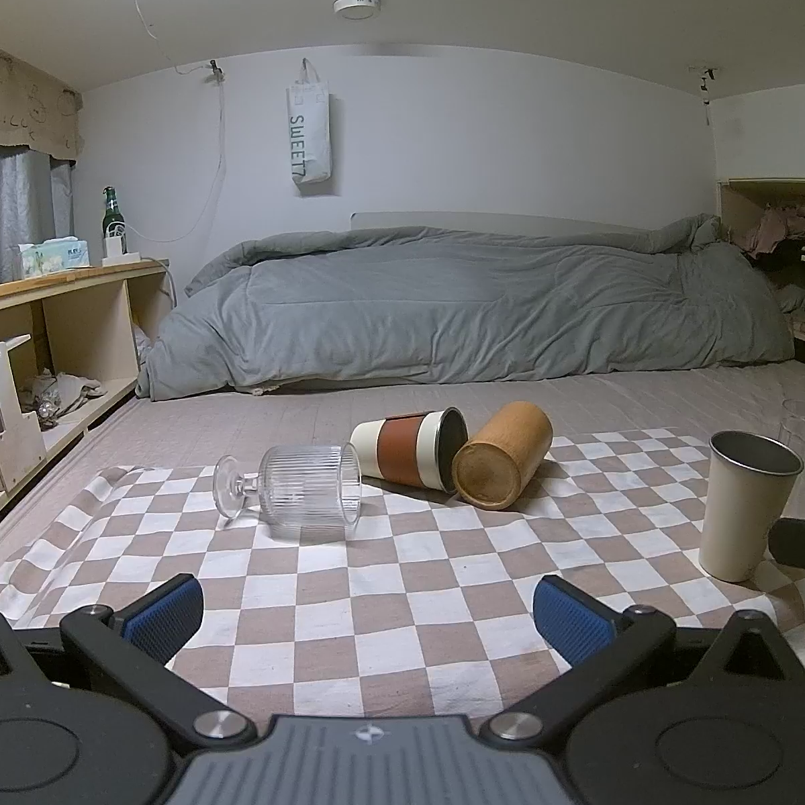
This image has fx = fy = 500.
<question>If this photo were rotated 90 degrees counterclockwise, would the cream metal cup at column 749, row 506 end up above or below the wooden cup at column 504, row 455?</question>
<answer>above</answer>
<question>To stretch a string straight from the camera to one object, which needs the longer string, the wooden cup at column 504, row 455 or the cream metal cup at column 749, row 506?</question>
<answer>the wooden cup</answer>
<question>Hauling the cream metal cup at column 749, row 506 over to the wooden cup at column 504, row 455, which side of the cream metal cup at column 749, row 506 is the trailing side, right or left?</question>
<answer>right</answer>
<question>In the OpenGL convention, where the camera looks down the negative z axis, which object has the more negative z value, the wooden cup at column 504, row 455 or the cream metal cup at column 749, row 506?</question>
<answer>the wooden cup</answer>
